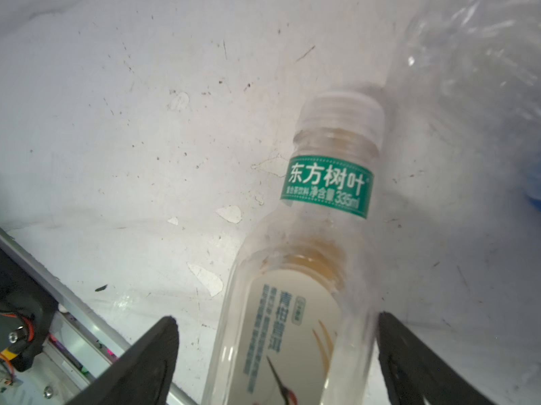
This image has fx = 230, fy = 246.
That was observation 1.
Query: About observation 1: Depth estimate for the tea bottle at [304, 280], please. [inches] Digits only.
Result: 3
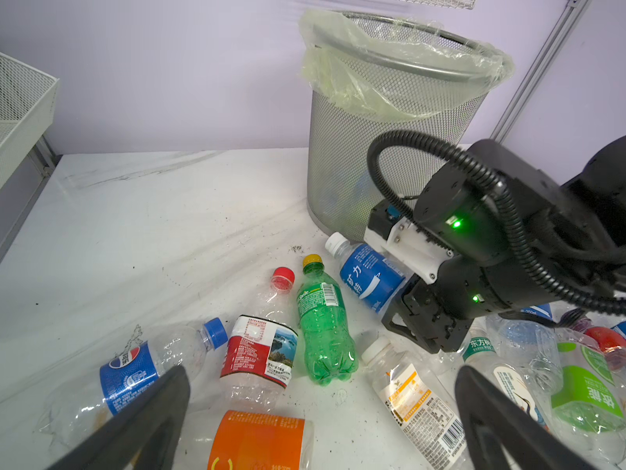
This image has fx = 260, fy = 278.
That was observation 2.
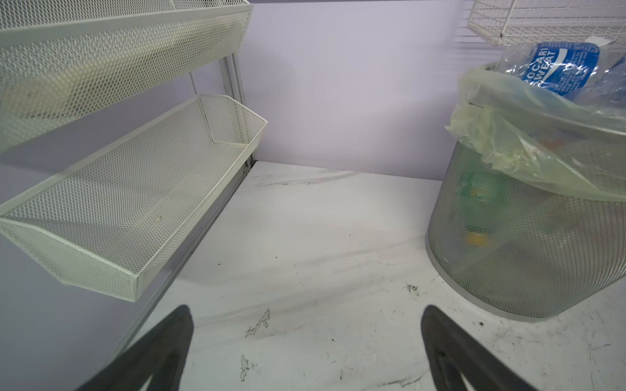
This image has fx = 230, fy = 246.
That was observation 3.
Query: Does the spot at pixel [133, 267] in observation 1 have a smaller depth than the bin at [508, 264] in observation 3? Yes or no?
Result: Yes.
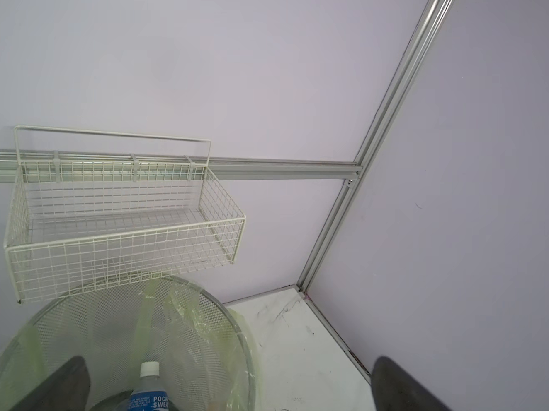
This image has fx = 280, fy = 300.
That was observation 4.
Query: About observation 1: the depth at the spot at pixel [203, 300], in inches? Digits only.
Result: 6
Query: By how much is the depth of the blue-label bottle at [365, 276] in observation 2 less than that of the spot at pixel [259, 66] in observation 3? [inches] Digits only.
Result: 7
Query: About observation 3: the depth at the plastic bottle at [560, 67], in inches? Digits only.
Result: 9
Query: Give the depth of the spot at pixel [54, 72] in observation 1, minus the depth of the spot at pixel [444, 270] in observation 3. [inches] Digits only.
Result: -8
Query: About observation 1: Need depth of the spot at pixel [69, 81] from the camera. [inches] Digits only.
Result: 8
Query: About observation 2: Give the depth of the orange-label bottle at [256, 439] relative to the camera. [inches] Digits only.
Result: 9
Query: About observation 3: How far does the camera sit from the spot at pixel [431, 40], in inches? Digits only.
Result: 18
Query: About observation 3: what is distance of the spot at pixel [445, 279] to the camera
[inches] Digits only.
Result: 16
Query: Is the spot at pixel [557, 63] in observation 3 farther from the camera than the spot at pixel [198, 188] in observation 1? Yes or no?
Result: Yes.
